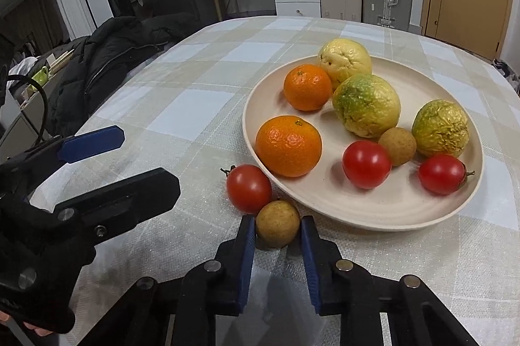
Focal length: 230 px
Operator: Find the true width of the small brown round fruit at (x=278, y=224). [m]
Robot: ~0.023 m
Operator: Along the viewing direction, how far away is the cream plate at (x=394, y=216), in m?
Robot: ~0.122 m
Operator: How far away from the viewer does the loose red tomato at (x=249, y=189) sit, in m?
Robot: ~0.124 m
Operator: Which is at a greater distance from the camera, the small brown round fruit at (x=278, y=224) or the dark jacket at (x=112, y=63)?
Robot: the dark jacket
